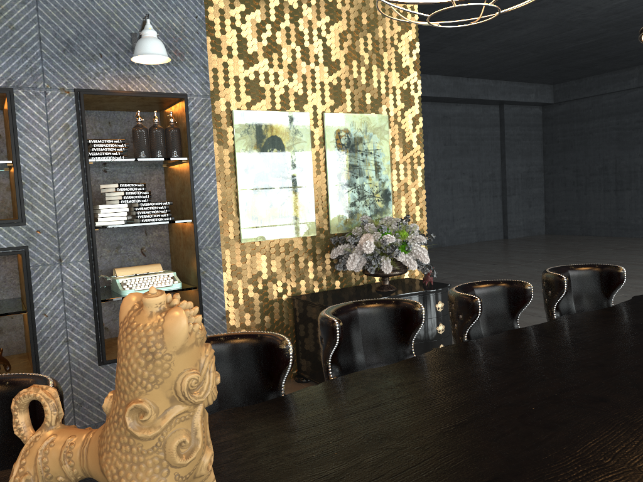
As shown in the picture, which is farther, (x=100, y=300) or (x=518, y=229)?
(x=518, y=229)

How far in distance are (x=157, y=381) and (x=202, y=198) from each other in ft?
10.6

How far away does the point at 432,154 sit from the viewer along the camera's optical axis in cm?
1460

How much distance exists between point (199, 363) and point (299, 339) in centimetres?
379

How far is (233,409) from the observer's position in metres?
1.78

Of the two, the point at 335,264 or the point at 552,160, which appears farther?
the point at 552,160

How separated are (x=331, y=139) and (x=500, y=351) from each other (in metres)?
3.08

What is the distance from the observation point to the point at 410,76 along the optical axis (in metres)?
5.43

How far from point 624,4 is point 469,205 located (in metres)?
7.11

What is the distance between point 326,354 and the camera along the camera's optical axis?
7.52 feet

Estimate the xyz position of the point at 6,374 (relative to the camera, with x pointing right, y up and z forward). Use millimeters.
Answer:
(-965, -428, 1706)

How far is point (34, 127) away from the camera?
3.52 meters

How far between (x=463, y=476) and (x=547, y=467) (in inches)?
8.1

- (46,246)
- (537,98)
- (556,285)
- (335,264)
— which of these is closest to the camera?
(556,285)

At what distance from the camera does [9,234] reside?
347 cm

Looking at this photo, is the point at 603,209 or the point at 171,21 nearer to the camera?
the point at 171,21

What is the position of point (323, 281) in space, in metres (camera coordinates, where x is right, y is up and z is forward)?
(0.01, -0.41, 4.99)

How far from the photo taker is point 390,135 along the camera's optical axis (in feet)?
17.5

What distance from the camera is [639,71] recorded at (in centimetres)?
1388

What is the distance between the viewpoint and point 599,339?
2.32 meters

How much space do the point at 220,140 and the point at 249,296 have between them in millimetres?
1291

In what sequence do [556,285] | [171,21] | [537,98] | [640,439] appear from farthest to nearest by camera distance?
[537,98] > [171,21] > [556,285] > [640,439]

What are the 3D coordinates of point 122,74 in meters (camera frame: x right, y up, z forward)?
(-1.35, 1.10, 3.79)
